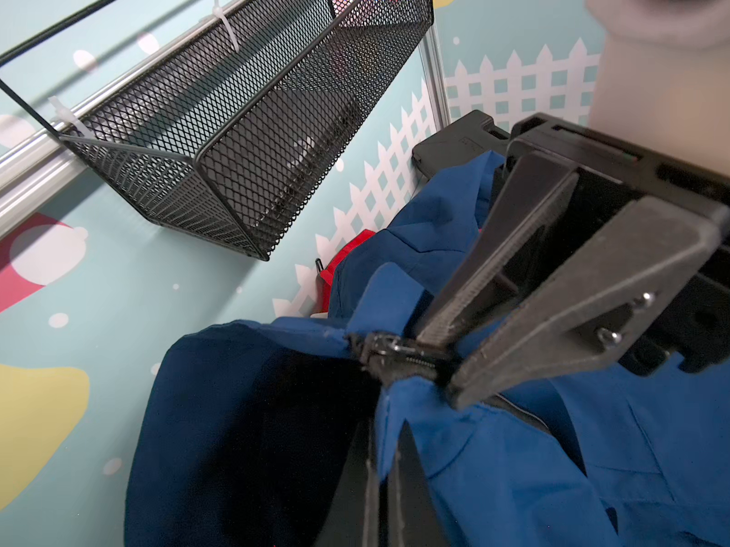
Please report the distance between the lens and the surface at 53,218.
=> About 26 centimetres.
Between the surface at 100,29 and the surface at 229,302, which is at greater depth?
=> The surface at 229,302.
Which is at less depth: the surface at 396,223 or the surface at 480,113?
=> The surface at 396,223.
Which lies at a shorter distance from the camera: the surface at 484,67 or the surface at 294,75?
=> The surface at 294,75.
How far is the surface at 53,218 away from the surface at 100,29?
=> About 16 centimetres.
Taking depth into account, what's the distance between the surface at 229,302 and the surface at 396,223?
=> About 24 centimetres.
